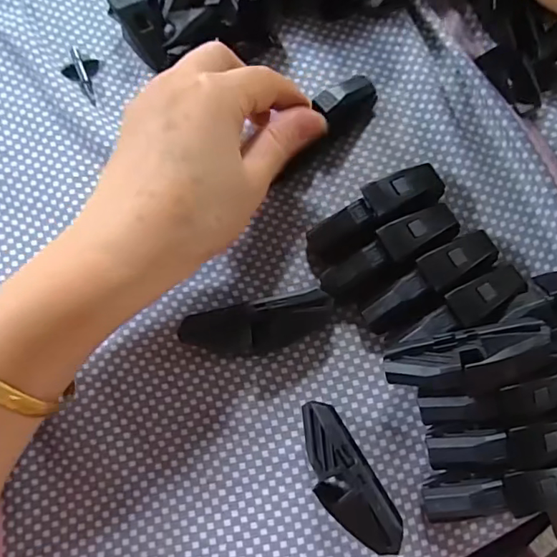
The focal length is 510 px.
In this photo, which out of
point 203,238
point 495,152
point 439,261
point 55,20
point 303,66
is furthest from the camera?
point 55,20

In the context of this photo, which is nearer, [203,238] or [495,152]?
[203,238]

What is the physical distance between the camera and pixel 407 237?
231mm

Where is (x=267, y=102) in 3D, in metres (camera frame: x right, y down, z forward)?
(-0.003, -0.078, 0.234)

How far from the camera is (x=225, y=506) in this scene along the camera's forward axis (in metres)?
0.23

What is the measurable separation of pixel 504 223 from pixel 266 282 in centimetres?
12.5

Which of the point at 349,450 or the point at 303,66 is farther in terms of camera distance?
the point at 303,66

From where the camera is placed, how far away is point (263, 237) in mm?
268

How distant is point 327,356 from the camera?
0.25 m

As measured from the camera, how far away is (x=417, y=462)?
0.23 m

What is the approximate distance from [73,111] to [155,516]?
0.22m

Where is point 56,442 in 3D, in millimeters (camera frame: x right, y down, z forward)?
(-104, 79, 254)

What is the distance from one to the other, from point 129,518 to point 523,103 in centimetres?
28.8

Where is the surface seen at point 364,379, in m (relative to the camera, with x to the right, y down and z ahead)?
(0.043, 0.049, 0.242)

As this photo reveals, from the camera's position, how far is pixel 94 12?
1.049ft

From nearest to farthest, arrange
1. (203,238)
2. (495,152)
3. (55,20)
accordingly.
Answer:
(203,238) → (495,152) → (55,20)

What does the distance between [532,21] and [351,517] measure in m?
0.27

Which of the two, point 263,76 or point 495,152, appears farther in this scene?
point 495,152

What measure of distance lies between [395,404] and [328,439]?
0.128 feet

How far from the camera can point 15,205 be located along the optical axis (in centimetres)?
29.3

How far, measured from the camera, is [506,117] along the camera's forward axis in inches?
10.00

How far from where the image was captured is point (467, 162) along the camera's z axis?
0.26 m

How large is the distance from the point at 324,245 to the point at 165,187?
0.275ft
